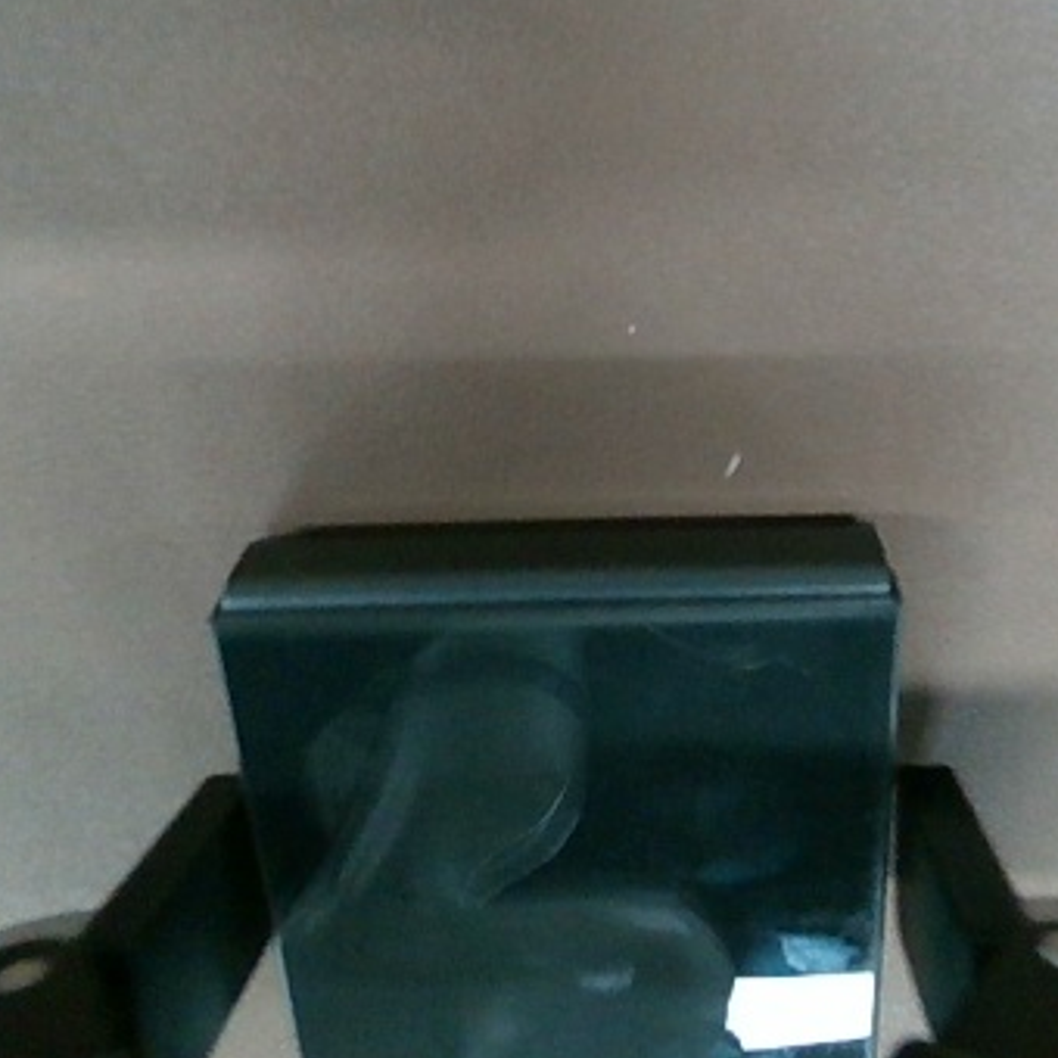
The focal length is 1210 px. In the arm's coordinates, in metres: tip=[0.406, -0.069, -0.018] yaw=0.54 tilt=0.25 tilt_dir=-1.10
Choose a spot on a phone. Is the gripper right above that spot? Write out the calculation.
Phone: at (561, 816)
Where the gripper would land: (581, 804)
Gap right in the image ≈ 0.001 m
Gap up in the image ≈ 0.021 m
Image right, in the arm's axes = (cos(yaw), sin(yaw)) = (cos(0.54), sin(0.54)) = (0.858, 0.514)
Image up, in the arm's axes = (-sin(yaw), cos(yaw)) = (-0.514, 0.858)
Move = gap right × image right + gap up × image up = 0.001 × (0.858, 0.514) + 0.021 × (-0.514, 0.858) = (-0.010, 0.019) m
Target = tip + move = (0.406, -0.069) + (-0.010, 0.019) = (0.396, -0.050) m
Length of the move = √((-0.010)² + 0.019²) = 0.021 m
Lined up (within 0.02 m)? 0.021 ≥ 0.02, so no
